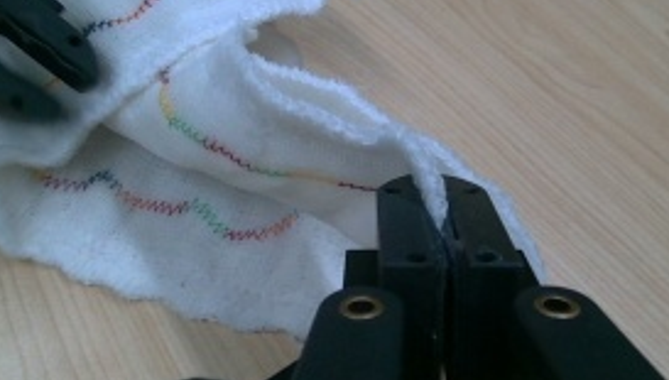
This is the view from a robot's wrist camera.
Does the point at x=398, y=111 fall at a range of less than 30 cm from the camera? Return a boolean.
True

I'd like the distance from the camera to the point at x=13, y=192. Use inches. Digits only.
6.5

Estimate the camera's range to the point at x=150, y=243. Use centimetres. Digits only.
16.6

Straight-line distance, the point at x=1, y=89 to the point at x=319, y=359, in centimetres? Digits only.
10.1

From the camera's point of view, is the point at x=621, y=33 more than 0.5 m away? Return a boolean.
False

